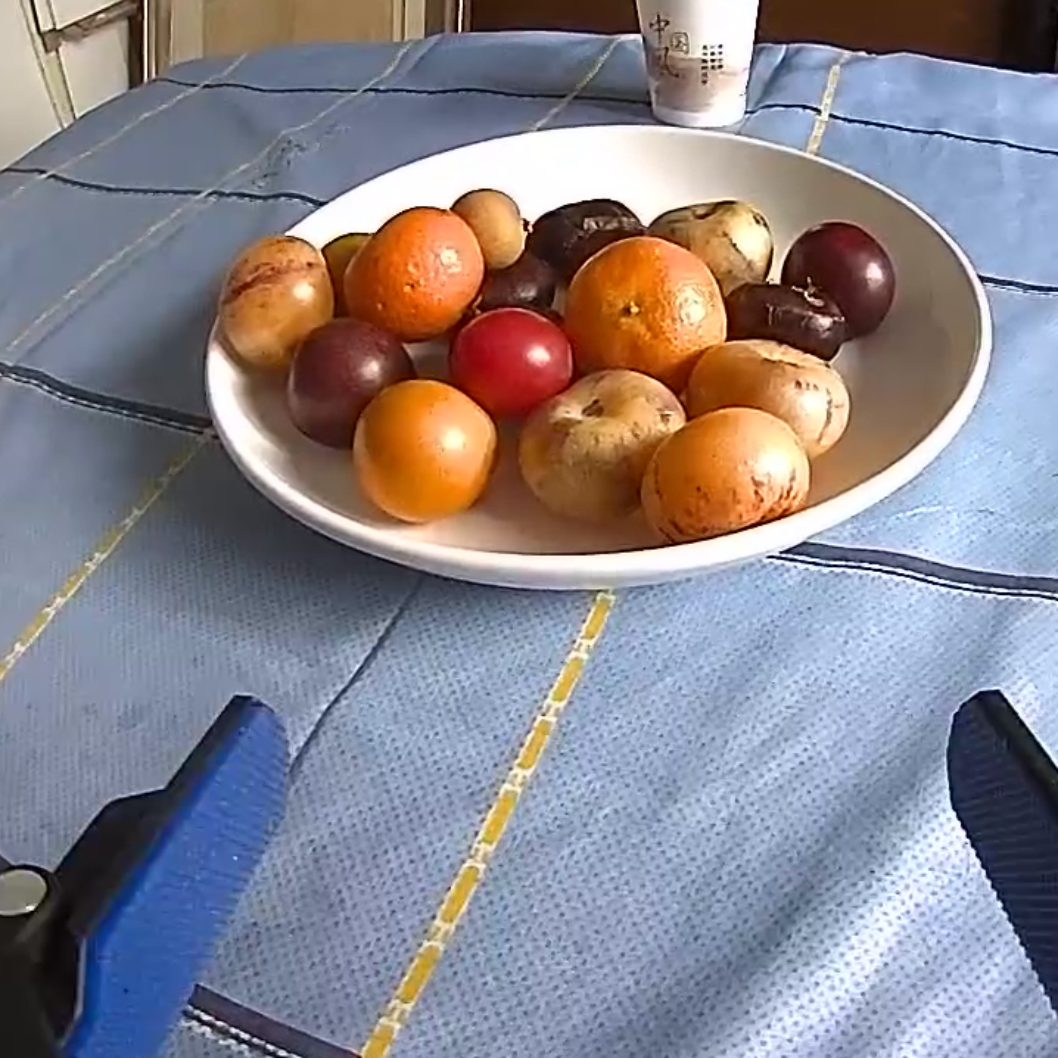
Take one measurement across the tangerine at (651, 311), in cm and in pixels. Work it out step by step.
Real size ≈ 4.6 cm
Endpoints: (568, 296), (726, 326)
Apparent size = √((726 − 568)² + (326 − 296)²) = 161 px
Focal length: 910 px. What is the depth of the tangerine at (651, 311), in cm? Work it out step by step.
Depth = focal length × real size ÷ apparent size = 910 × 4.6 ÷ 161 = 26.0 cm
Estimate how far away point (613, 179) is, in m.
0.380
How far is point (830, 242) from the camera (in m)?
0.294
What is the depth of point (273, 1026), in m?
0.152
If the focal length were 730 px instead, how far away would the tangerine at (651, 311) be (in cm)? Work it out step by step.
Depth = focal length × real size ÷ apparent size = 730 × 4.6 ÷ 161 = 20.9 cm
